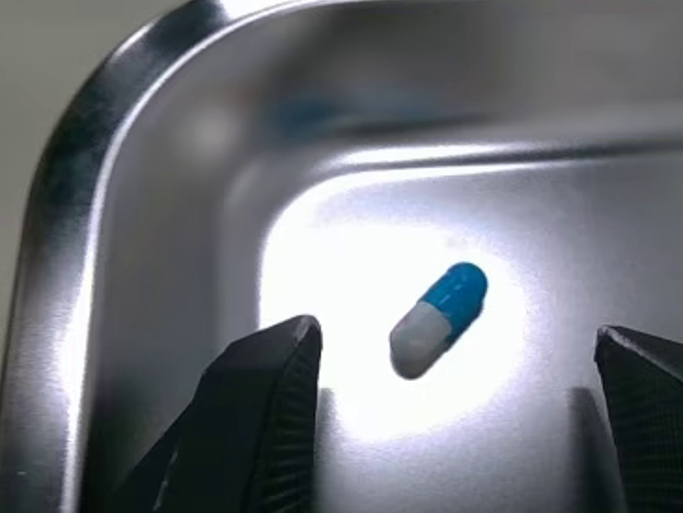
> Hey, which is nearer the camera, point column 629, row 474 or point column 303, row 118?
point column 629, row 474
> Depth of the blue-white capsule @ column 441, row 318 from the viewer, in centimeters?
11.9 cm
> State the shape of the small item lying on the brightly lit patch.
It is an elongated cylinder with rounded ends.
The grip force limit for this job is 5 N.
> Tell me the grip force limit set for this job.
5 N
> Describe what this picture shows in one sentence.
A blue and white capsule lies in a shiny metal tray, with two dark gripper fingers reaching in from the bottom of the view.
